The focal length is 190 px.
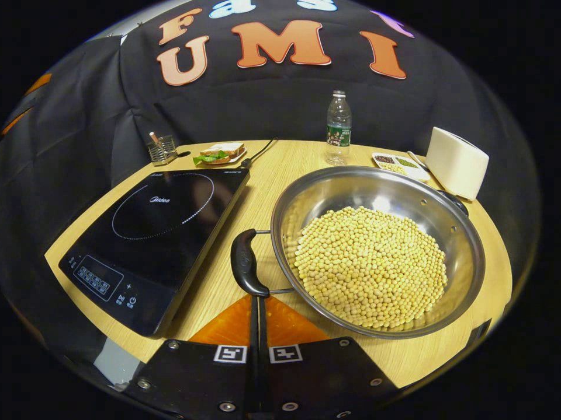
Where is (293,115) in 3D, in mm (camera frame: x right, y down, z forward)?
(63, -418, 647)

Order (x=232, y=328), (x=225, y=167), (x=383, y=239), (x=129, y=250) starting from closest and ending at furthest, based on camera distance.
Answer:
(x=232, y=328), (x=129, y=250), (x=383, y=239), (x=225, y=167)

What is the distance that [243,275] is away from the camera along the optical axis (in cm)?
13.7

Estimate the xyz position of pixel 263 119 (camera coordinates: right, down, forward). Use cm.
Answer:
(-5.8, -41.9, 67.6)

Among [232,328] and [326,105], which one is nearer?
[232,328]

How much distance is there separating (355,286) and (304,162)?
395 millimetres

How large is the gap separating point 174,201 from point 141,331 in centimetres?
22.4

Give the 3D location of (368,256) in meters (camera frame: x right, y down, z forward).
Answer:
(0.116, 0.067, 0.217)

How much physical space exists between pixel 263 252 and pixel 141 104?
1031 millimetres

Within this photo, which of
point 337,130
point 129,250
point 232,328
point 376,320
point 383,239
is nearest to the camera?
point 232,328

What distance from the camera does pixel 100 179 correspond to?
65.2cm

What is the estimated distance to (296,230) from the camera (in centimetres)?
24.4

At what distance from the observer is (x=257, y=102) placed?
2.057 feet

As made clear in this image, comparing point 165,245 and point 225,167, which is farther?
point 225,167

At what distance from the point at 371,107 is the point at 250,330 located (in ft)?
2.596

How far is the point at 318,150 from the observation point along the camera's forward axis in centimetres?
57.1

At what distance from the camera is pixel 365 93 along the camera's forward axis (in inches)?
20.26

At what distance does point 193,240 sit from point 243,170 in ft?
0.650

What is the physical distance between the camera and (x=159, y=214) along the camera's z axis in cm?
23.5

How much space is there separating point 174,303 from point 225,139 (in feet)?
2.605

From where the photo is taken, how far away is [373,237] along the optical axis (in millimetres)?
242

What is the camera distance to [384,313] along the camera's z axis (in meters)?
0.152
